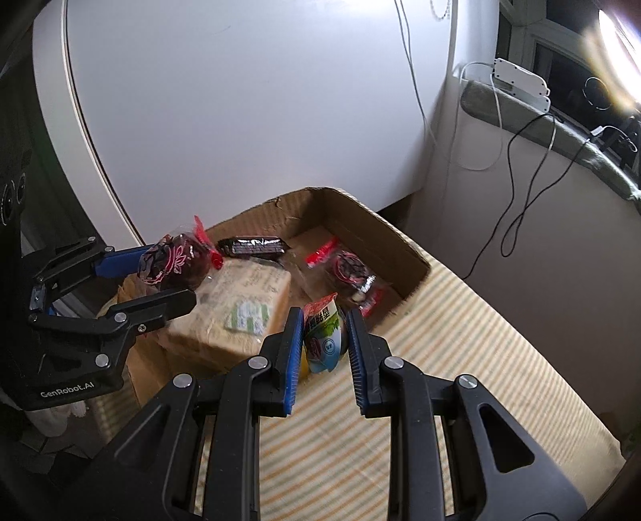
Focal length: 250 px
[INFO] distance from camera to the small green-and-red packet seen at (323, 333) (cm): 9.7
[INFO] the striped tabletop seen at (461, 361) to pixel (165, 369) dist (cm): 28.1
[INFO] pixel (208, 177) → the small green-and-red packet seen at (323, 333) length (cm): 24.9
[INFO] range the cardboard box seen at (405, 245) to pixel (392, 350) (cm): 9.6
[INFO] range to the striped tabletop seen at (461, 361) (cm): 19.1
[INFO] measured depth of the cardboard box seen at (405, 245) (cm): 21.1
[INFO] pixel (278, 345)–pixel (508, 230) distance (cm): 56.1
